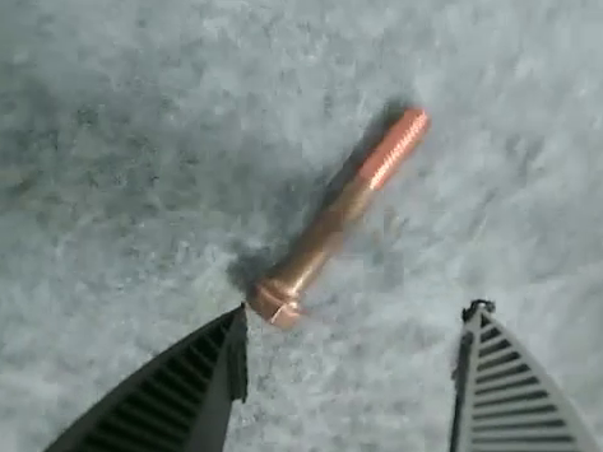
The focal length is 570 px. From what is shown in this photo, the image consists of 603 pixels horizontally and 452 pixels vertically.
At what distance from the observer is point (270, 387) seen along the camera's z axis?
167mm

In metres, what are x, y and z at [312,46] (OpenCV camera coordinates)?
(0.003, -0.052, 0.168)

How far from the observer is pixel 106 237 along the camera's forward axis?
0.543 feet

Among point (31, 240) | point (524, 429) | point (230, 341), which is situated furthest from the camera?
point (31, 240)

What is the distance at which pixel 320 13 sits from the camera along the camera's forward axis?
168 millimetres

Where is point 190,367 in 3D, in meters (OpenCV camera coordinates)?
(-0.021, 0.027, 0.108)

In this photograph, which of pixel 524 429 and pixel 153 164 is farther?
pixel 153 164

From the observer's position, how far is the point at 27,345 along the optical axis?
16.5 centimetres

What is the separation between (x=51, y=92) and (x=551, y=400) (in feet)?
0.49

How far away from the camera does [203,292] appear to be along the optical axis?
166 mm

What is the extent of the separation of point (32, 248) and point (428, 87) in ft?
0.41

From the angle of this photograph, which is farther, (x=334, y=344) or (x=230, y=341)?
(x=334, y=344)

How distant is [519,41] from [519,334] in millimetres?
85

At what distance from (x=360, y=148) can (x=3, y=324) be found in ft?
0.38

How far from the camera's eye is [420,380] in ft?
0.55

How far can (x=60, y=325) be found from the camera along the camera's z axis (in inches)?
6.51

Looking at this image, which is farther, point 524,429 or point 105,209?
point 105,209

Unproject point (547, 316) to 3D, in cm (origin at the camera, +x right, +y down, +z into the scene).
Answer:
(7.1, 2.6, 16.9)

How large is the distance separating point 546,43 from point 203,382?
0.14 metres

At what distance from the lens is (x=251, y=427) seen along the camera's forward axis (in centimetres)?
16.7

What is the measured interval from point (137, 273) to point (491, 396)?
0.11 metres

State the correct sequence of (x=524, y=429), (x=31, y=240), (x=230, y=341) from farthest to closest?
(x=31, y=240), (x=230, y=341), (x=524, y=429)

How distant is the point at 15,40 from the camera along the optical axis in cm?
16.5
